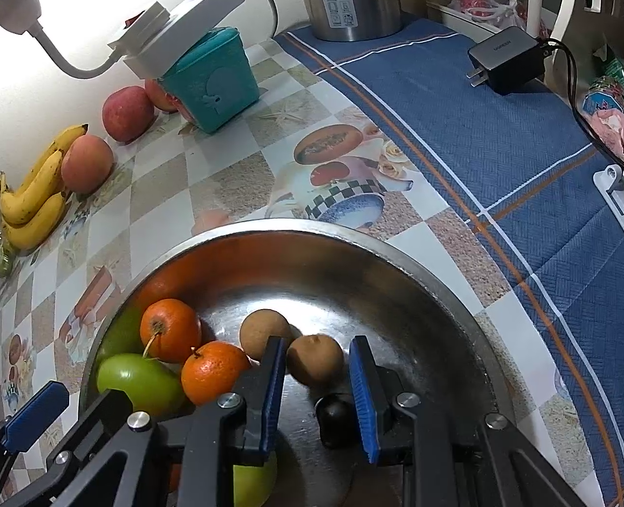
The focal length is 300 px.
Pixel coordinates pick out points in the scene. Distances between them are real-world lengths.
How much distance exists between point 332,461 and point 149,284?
0.14 meters

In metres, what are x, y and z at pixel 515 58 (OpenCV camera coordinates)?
(0.174, -0.172, 0.169)

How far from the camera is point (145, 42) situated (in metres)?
0.16

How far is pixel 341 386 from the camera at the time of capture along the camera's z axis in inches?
5.28

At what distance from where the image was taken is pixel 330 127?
22.1cm

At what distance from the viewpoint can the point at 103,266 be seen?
0.22 m

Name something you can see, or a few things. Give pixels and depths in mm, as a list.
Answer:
- brown fruit (316, 362): 123 mm
- dark fruit (335, 414): 110 mm

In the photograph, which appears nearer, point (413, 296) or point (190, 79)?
point (413, 296)

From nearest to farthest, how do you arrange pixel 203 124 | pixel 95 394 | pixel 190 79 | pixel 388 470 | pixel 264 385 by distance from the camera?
pixel 264 385 → pixel 388 470 → pixel 95 394 → pixel 190 79 → pixel 203 124

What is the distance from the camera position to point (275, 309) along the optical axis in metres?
0.16

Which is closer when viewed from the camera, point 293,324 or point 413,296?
point 413,296

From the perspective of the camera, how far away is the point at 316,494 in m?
0.11

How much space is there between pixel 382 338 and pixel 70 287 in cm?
29.1

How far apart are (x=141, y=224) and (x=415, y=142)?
230 mm

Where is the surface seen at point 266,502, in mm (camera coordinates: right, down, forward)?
(-24, 129, 113)

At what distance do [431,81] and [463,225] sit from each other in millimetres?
164

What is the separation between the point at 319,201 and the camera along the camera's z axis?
18.8cm

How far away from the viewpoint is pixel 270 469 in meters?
0.10
